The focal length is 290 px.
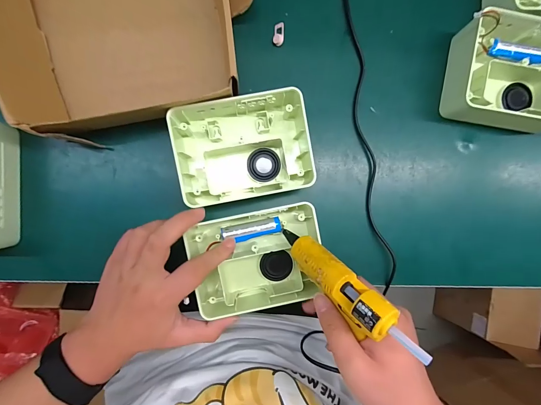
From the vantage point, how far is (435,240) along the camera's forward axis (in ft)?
1.216

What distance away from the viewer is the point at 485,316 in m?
0.881

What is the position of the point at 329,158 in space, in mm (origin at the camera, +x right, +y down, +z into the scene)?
(72, -52, 359)

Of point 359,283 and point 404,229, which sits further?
point 404,229

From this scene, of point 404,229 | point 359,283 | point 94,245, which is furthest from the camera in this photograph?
point 404,229

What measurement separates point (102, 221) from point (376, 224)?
32.6cm

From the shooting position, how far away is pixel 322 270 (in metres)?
0.267

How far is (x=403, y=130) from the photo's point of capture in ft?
1.200

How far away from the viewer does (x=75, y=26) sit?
32.7 centimetres

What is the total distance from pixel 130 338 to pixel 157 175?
7.06 inches

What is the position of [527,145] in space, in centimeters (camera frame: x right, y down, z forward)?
(32.0, -7.1, 37.2)

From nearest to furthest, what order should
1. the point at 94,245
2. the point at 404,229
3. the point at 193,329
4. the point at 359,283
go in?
the point at 359,283 < the point at 193,329 < the point at 94,245 < the point at 404,229

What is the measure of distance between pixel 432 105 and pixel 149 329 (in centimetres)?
41.3

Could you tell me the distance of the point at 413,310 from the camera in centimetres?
117.0

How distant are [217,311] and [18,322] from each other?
2.283 feet

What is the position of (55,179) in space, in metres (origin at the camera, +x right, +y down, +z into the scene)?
(-0.251, -0.026, 0.340)

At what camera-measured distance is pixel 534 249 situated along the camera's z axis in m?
0.383

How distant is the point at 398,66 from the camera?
0.361 meters

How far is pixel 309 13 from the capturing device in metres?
0.355

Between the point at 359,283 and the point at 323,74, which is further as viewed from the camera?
the point at 323,74

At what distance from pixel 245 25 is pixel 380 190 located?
0.249 meters

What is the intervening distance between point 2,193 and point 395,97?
0.457 m

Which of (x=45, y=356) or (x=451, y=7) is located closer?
(x=45, y=356)
